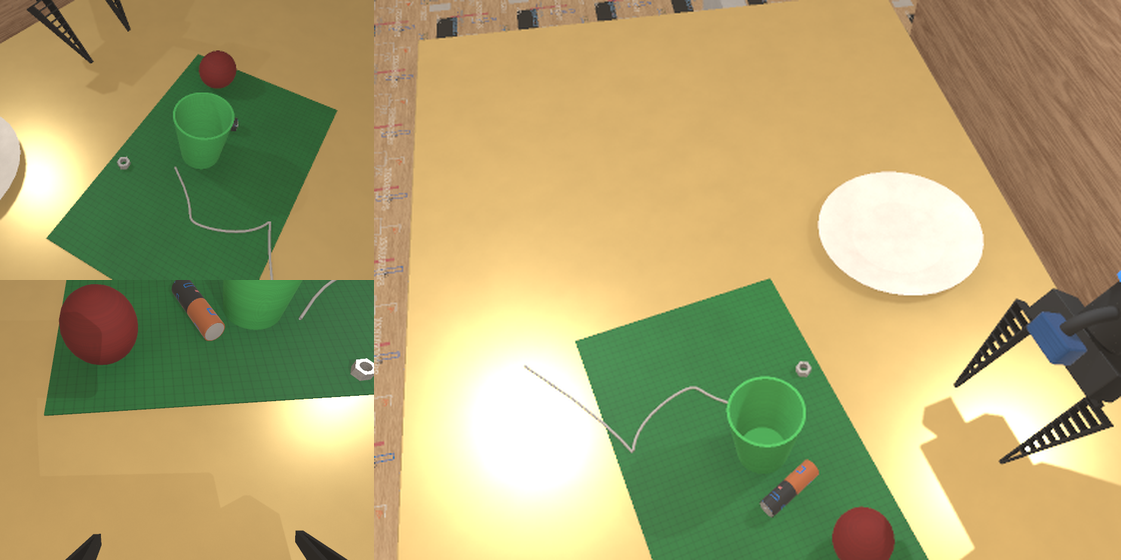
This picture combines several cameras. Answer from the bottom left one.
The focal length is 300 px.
Operator question: is the nut on the right of the gripper? Reply YES or NO.

YES.

fingertips to the ball under 10 inches? Reply YES or NO.

YES.

my fingertips and the battery, less than 10 inches apart? Reply YES or NO.

YES.

Need depth of the nut from the camera.

The nut sits about 9.9 inches away.

up or down in the cam view to aim at the nut

Up.

